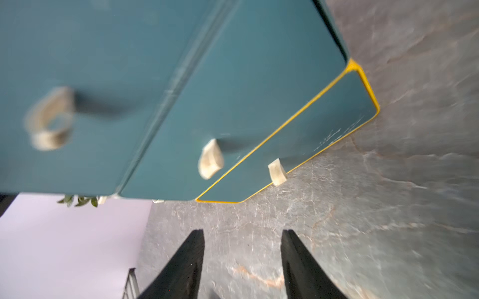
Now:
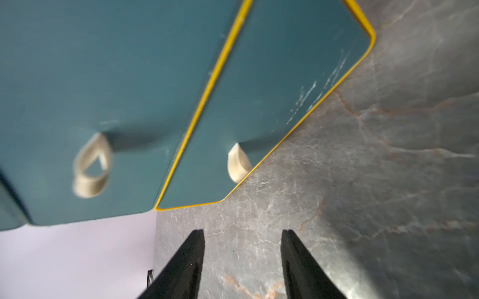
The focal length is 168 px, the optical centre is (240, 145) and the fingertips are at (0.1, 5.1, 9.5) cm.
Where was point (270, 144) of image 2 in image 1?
[297, 163]
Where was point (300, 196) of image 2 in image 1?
[316, 203]
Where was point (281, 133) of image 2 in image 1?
[307, 156]
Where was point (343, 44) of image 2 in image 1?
[361, 111]
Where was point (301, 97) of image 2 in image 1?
[329, 136]
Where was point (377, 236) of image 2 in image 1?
[370, 232]
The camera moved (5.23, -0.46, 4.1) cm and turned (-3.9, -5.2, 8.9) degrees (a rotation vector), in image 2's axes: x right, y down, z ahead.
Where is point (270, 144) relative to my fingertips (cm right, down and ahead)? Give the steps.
Match in image 1: (297, 163)
Lens distortion: small
With the camera's turn undone = (297, 163) rotated by (3.9, 5.2, -8.9) degrees = (316, 141)
Parallax in x = 316 - 270 = 46 px
Pixels from centre = 316 - 240 = 76 px
Depth = (focal length * move right - pixels from centre * move ahead) / parallax = (168 * 5.23 - 76 * 4.1) / 46 = (878.64 - 311.6) / 46 = 567.04 / 46 = 12.3 cm
Right of the camera = (x - centre x) * depth / focal length = (270 - 240) * 12.3 / 168 = 2.2 cm
Down from the camera = (y - centre y) * depth / focal length = (144 - 145) * 12.3 / 168 = -0.1 cm
Offset = (right, down, depth) - fingertips = (2.2, -0.1, 12.3) - (0.1, 5.1, 9.5) = (2.1, -5.2, 2.8) cm
Is that point where the fingertips would close? no
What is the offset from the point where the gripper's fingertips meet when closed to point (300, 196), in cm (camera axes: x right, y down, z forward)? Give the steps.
Match in image 1: (316, 203)
Lens distortion: small
With the camera's turn undone = (316, 203) rotated by (3.9, 5.2, -8.9) degrees = (341, 179)
Parallax in x = 341 - 300 = 41 px
Pixels from centre = 341 - 240 = 101 px
Depth = (focal length * move right - pixels from centre * move ahead) / parallax = (168 * 5.23 - 101 * 4.1) / 41 = (878.64 - 414.1) / 41 = 464.54 / 41 = 11.3 cm
Right of the camera ~ 4.1 cm
Down from the camera ~ 3.2 cm
Offset = (right, down, depth) - fingertips = (4.1, 3.2, 11.3) - (0.1, 5.1, 9.5) = (4.0, -1.9, 1.8) cm
Is that point where the fingertips would close? no
